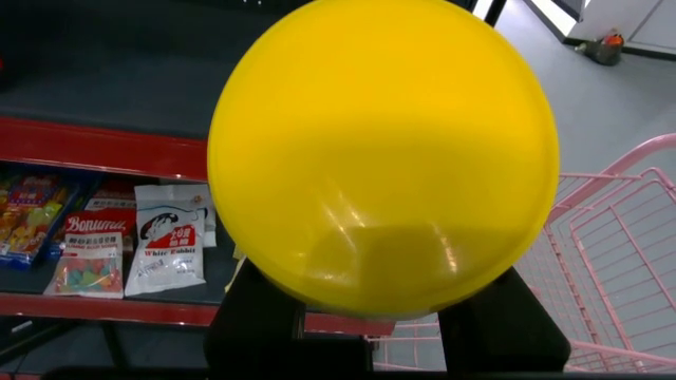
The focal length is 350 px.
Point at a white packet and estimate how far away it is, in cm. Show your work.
Pixel: (167, 268)
Opposite edges: (165, 190), (165, 289)
Apparent size = 289 - 190 = 99 px
True size ≈ 20.1 cm
Distance = focal length * true size / apparent size = 350 * 20.1 / 99 = 71.1 cm
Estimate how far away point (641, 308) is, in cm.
141.5
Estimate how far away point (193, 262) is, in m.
0.66
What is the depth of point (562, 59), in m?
2.79
